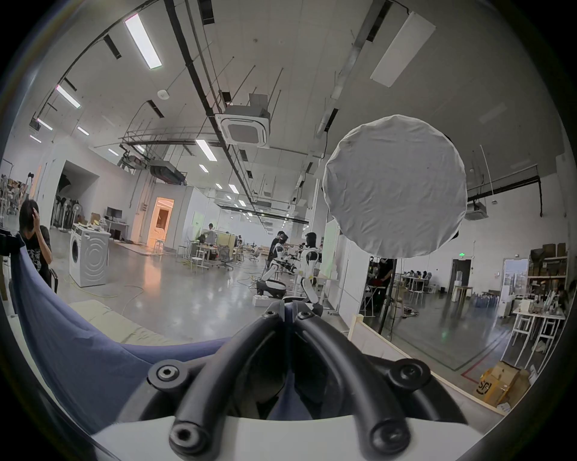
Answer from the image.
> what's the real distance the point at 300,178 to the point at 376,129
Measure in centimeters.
716.6
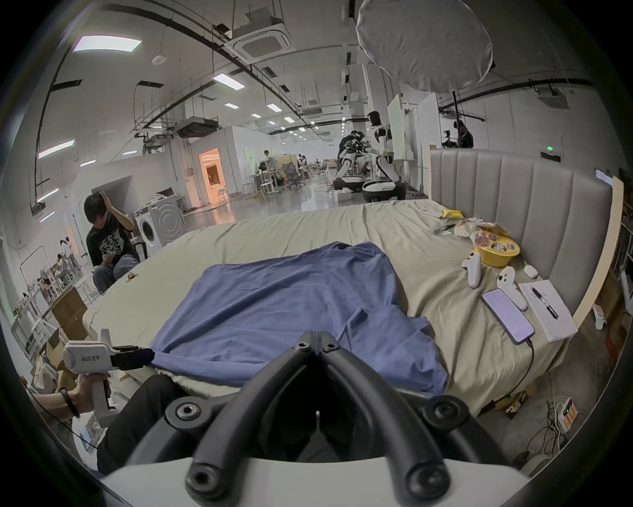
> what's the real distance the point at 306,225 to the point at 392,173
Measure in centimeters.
248.9
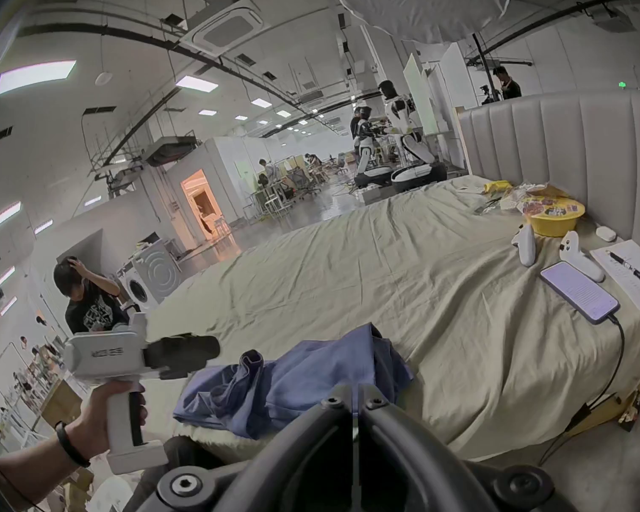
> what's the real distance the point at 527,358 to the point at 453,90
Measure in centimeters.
353.9
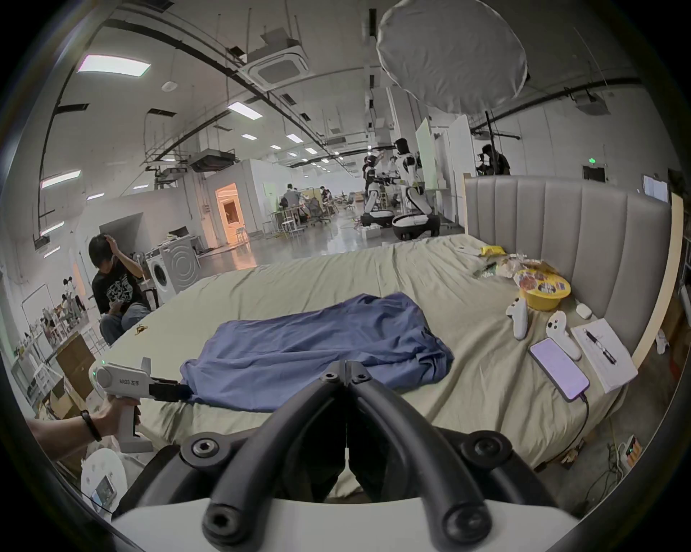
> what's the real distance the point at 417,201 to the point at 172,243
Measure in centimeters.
355.1
